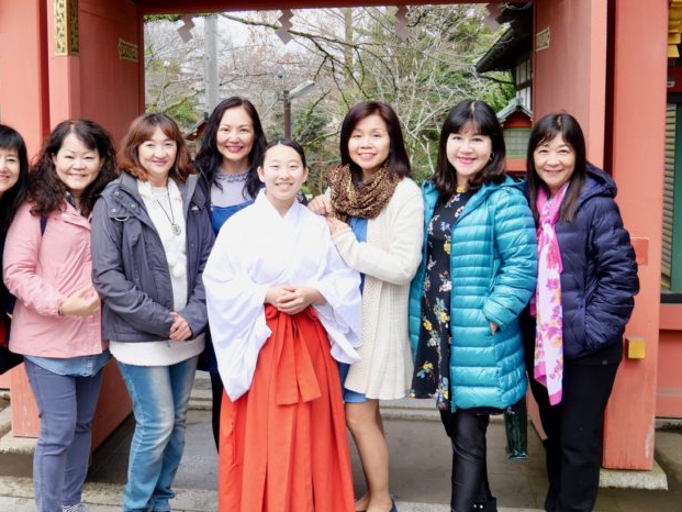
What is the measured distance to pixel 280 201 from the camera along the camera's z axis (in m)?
2.97

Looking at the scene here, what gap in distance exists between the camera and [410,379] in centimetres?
329

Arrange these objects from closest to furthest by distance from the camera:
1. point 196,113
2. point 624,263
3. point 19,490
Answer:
point 624,263, point 19,490, point 196,113

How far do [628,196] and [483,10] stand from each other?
36.9 feet

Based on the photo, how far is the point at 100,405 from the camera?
4.19 metres

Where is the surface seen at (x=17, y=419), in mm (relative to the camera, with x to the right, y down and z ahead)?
(-1734, 876, 4109)

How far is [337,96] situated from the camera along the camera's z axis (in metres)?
17.5

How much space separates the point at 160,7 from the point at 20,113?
3.70ft

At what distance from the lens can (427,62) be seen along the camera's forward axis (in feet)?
49.0

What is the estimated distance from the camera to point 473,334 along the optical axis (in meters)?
3.02

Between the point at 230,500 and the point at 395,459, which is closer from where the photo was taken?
the point at 230,500

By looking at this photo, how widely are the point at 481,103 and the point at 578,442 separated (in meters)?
1.35

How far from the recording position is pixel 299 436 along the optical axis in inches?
119

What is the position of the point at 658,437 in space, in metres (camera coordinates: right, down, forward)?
(1.74, 1.00, 4.63)

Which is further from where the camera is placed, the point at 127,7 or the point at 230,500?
the point at 127,7

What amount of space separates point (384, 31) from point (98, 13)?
10.9 meters

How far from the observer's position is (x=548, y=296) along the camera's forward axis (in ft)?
10.1

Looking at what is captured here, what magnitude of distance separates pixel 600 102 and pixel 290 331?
1.72 m

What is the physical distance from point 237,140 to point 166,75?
14265 mm

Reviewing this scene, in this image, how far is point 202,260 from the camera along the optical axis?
3.16 meters

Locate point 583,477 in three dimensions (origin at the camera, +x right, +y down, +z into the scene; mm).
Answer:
(922, 845, 3190)

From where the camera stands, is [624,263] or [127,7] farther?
[127,7]

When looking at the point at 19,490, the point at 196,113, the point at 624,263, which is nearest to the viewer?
the point at 624,263
